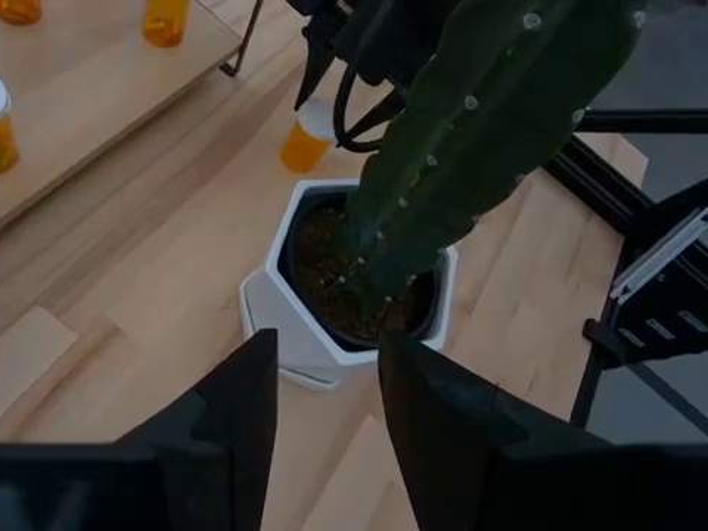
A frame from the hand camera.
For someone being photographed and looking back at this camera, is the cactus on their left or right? Left
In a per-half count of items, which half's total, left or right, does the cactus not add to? Left
